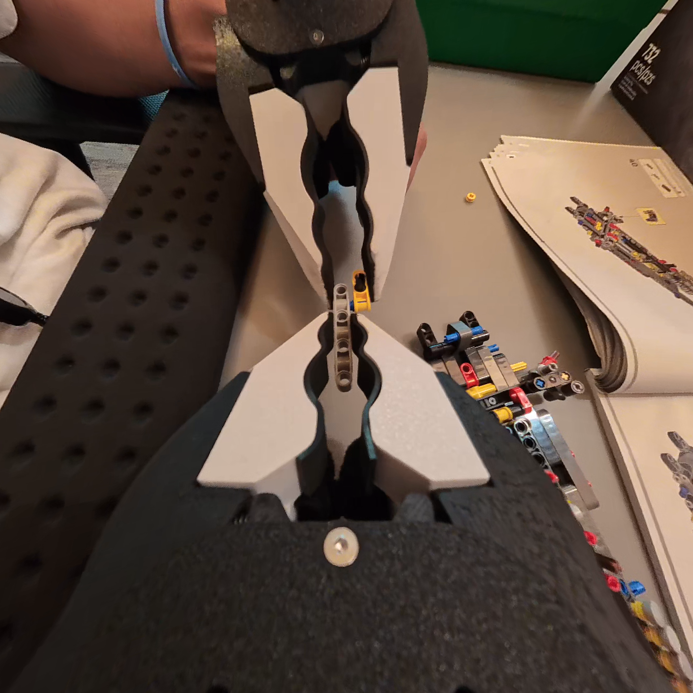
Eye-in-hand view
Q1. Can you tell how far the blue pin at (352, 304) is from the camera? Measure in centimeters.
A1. 14.8

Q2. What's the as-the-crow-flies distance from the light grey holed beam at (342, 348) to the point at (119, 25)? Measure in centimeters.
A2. 30.7

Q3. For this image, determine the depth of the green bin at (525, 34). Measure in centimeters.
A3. 31.5

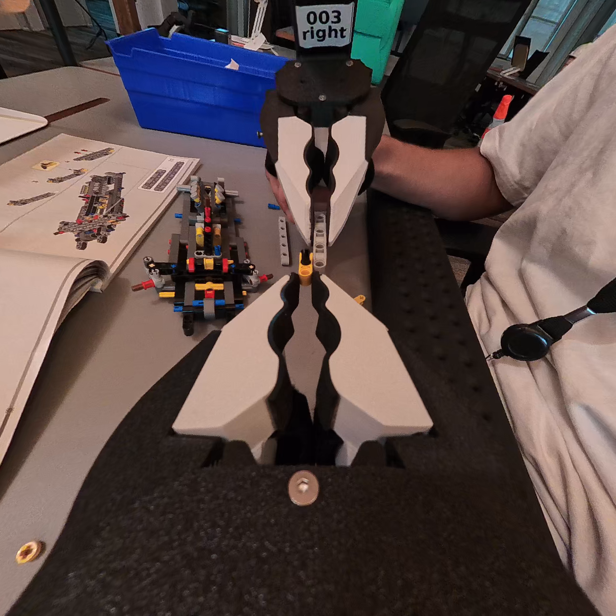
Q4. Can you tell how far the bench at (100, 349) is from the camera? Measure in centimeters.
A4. 19.0

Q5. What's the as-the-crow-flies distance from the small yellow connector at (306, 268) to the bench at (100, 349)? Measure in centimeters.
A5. 16.7

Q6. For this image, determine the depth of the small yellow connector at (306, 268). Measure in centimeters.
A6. 14.4

